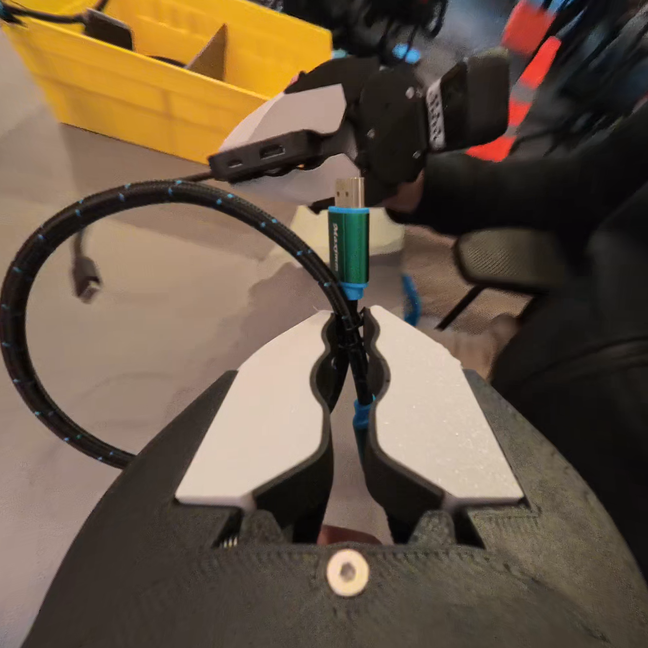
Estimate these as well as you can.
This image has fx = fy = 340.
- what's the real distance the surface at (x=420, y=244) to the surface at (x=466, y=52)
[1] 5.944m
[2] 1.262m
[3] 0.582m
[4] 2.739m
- 4
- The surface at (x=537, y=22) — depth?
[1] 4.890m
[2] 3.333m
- 2
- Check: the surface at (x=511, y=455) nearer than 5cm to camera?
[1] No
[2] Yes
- 1
